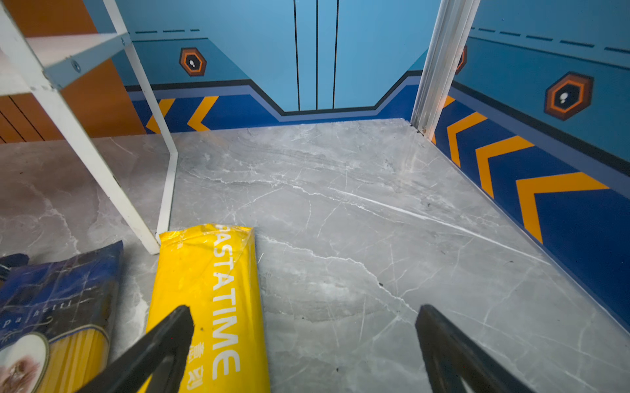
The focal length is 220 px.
Input: If you kept only the pixel columns with index below width / 2, would the part of the bag located at <57, 299> still be visible?
Output: Yes.
Input: In the camera image, which side of the bright yellow pack located at <206, 277>, right or left, is the one farther from the gripper?
Output: Left.
